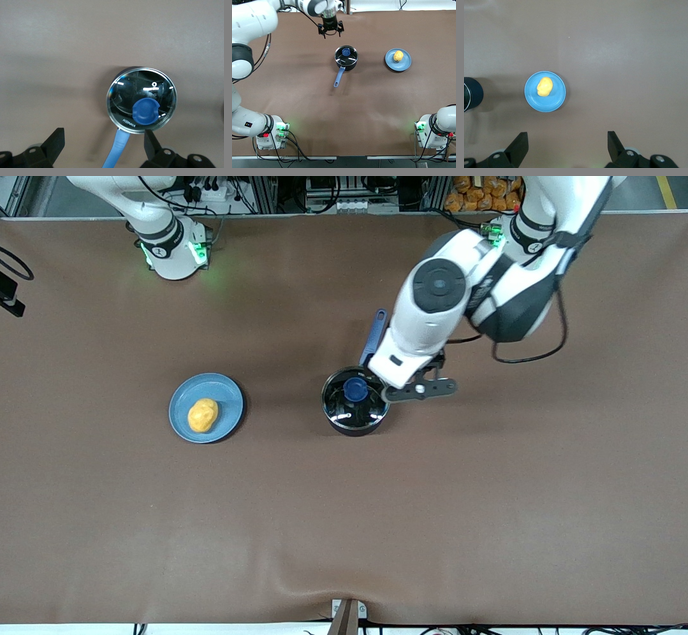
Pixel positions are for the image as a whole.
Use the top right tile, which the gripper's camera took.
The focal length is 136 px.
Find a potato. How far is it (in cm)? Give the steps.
Pixel: (545, 87)
Endpoints: (540, 96), (549, 77)
Size in pixels = √((549 − 540)² + (96 − 77)²) = 21 px
True size ≈ 9.3 cm
Depth = focal length × true size ÷ size in pixels = 136 × 9.3 ÷ 21 = 60.2 cm
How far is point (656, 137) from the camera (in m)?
0.69
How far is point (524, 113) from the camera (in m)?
0.69
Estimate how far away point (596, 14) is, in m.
0.63
